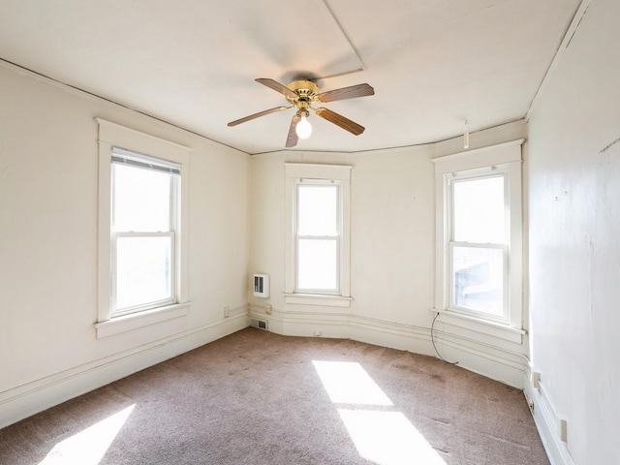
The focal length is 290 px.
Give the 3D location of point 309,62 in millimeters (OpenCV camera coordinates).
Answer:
(-3, -1079, 1845)

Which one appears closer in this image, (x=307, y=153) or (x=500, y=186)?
(x=500, y=186)

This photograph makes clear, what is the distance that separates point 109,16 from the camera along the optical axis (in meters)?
1.50

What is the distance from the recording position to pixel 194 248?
11.2 ft

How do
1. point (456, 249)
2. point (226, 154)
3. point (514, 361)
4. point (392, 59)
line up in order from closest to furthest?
point (392, 59), point (514, 361), point (456, 249), point (226, 154)

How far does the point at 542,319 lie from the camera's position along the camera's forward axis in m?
2.07

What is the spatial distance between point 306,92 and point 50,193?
2054 millimetres

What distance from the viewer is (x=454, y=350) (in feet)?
10.2

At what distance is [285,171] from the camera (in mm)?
3910

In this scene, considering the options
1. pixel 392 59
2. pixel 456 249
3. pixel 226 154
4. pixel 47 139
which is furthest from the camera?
pixel 226 154

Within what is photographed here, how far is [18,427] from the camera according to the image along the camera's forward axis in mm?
1964

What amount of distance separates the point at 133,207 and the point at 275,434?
236 cm

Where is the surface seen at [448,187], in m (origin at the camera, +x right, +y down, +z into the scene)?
(1.54, -0.50, 3.23)

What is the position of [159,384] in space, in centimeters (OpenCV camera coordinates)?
(-134, 135, 259)

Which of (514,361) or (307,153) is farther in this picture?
(307,153)

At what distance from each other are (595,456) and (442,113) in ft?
7.92

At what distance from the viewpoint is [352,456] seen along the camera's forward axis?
1.78 metres

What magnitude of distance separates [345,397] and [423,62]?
8.41ft

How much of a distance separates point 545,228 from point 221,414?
2666 mm

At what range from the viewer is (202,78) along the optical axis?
2104 millimetres

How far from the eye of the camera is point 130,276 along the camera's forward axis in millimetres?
2816

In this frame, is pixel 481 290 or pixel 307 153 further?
pixel 307 153

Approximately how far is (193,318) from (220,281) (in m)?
0.56
